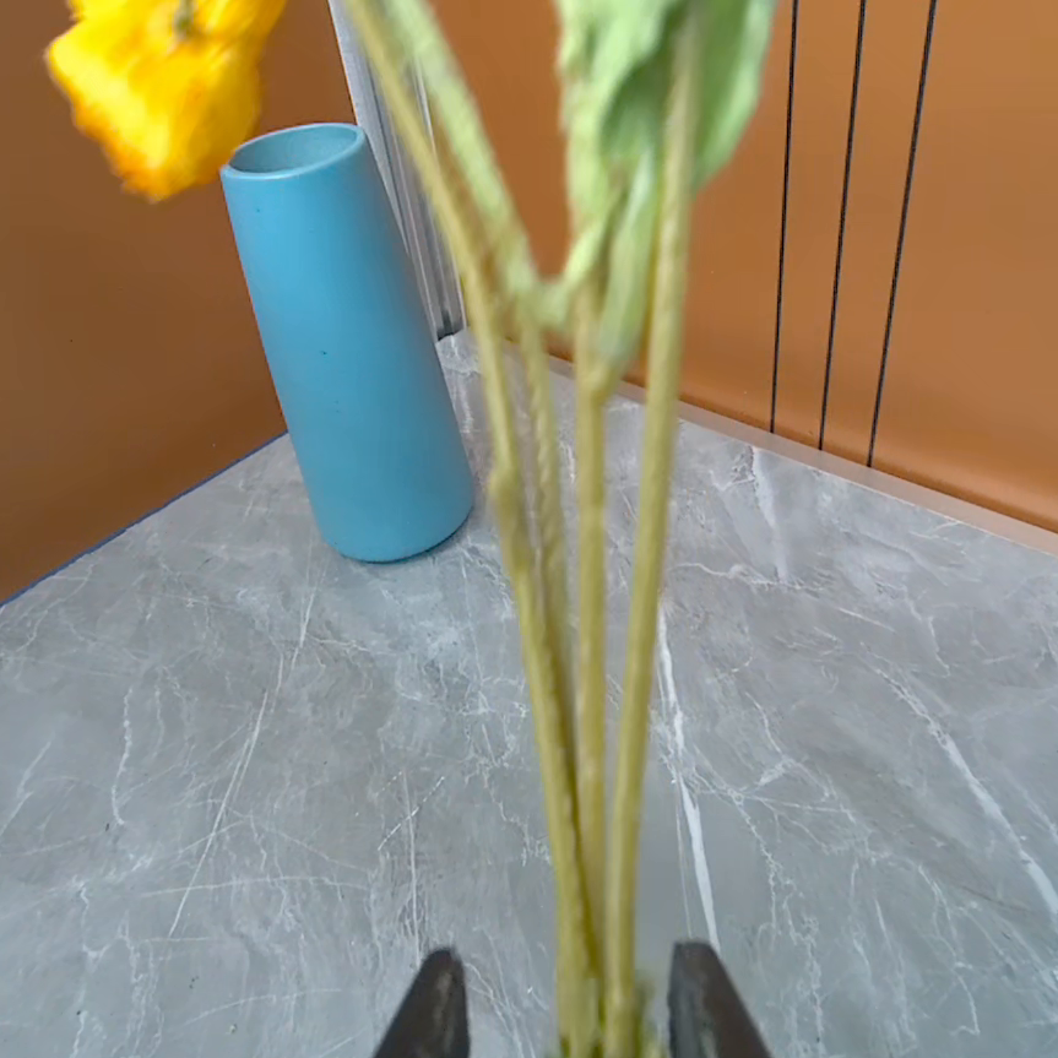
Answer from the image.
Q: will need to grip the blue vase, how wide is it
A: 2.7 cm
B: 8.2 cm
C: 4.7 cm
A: B
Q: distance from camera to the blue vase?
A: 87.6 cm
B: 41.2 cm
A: B
